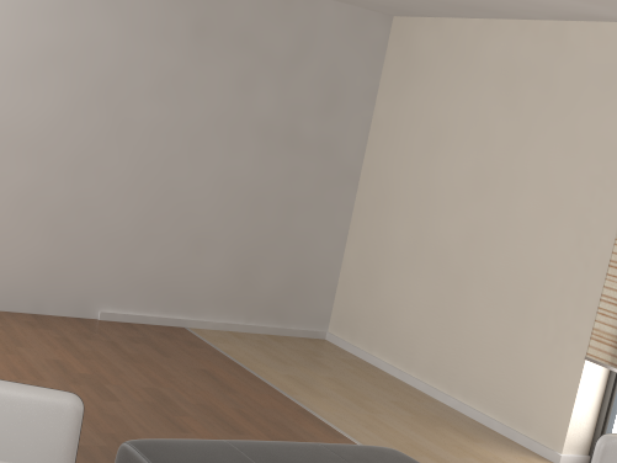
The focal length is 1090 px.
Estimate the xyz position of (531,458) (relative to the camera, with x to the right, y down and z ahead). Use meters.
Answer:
(1.28, 1.31, 6.26)

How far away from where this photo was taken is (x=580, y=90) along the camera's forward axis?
6.54 meters

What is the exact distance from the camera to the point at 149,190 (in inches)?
300

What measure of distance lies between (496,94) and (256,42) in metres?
1.76

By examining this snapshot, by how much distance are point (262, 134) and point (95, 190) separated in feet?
4.30

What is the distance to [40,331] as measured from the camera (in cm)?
691

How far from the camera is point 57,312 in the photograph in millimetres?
7461

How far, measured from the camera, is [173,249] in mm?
7798

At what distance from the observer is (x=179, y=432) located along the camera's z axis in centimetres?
540

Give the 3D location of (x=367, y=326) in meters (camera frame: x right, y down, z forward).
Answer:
(0.44, 0.71, 8.11)

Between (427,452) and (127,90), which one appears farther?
(127,90)

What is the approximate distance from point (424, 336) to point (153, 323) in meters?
1.94

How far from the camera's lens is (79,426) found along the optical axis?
11.2ft

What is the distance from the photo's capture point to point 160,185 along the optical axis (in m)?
7.67

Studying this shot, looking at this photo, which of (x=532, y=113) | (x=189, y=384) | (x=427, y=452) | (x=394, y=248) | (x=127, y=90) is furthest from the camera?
(x=394, y=248)

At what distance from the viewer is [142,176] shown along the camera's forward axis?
7587 millimetres

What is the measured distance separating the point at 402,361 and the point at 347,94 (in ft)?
6.74

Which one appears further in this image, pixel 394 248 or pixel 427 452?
pixel 394 248

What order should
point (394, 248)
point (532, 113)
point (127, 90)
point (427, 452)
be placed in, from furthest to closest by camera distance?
point (394, 248) → point (127, 90) → point (532, 113) → point (427, 452)

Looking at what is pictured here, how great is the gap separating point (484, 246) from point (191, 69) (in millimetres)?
2354

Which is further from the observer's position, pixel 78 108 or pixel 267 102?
pixel 267 102

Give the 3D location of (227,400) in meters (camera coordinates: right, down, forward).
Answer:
(-0.46, 0.97, 6.17)

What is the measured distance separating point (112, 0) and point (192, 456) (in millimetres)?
4112
